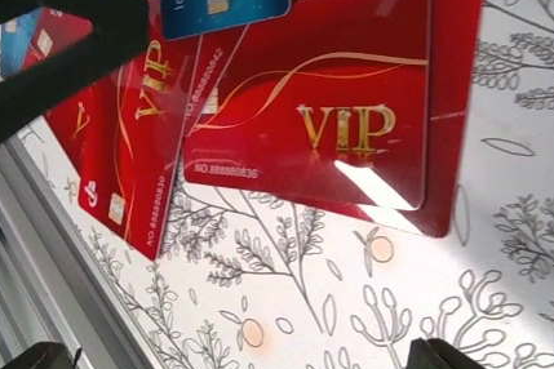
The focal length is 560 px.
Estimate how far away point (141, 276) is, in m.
0.212
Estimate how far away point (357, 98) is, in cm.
14.2
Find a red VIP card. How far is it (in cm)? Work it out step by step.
Location: (314, 129)
Endpoints: (302, 197), (313, 0)
Size in the image = √((313 − 302)² + (197 − 0)²) = 197 px
Physical size ≈ 5.4 cm
Depth = focal length × physical size / size in the image = 560 × 5.4 / 197 = 15.4 cm
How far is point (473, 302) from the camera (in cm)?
12.8
